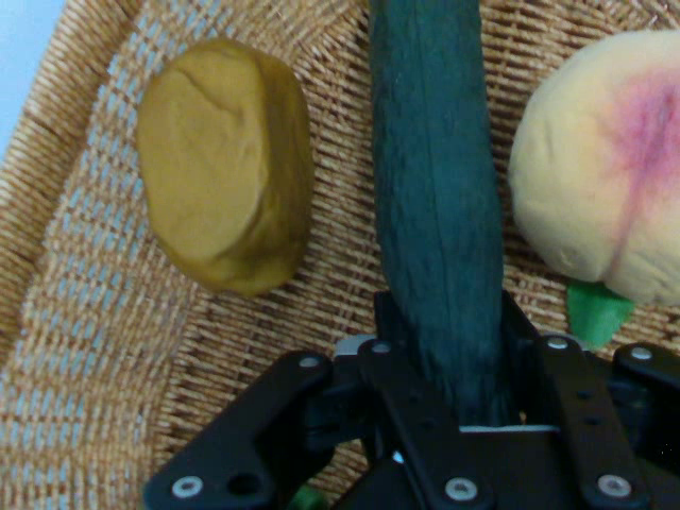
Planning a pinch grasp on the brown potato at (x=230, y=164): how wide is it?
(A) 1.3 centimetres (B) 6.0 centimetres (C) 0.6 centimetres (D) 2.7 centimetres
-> B
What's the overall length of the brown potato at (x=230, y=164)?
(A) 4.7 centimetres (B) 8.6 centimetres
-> B
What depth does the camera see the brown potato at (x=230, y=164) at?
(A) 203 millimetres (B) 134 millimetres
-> A
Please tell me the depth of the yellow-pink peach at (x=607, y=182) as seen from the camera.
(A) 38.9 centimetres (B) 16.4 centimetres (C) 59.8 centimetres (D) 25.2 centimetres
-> B
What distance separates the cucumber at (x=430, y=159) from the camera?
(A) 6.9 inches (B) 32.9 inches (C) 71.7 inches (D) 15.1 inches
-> A
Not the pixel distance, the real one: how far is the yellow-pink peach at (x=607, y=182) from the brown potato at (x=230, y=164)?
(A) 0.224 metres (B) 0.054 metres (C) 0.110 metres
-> C
